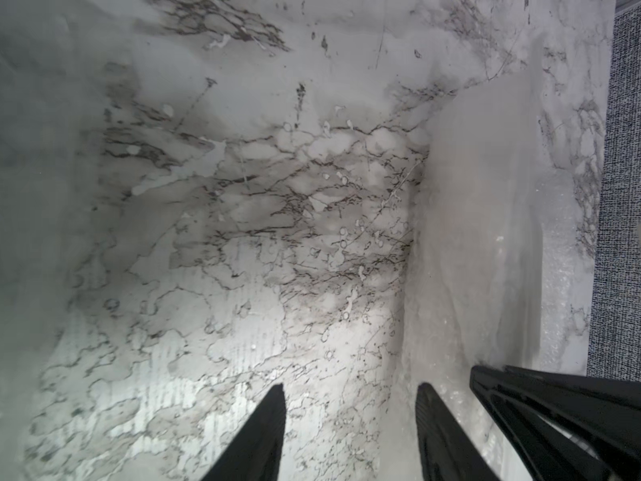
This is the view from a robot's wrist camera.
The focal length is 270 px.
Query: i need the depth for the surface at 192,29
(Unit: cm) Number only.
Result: 13.5
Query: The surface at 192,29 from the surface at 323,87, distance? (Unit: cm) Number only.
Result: 7.1
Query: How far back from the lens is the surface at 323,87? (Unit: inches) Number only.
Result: 6.6
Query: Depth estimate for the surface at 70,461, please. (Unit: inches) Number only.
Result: 4.8
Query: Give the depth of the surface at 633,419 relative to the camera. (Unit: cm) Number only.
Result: 7.8
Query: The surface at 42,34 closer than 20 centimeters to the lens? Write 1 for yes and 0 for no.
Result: 1
